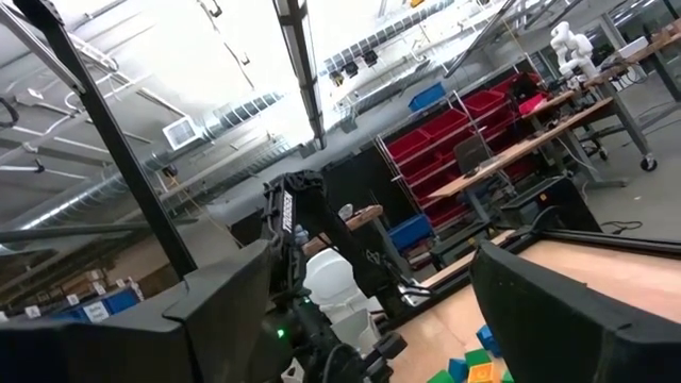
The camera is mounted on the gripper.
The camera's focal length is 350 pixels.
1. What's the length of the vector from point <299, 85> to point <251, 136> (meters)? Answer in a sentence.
I get 1.69 m.
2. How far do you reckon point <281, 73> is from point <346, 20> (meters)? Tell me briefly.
0.94 m or so.
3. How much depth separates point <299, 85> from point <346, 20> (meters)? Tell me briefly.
Roughly 0.51 m farther from the camera.
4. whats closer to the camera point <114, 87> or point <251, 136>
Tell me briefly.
Should be point <114, 87>.
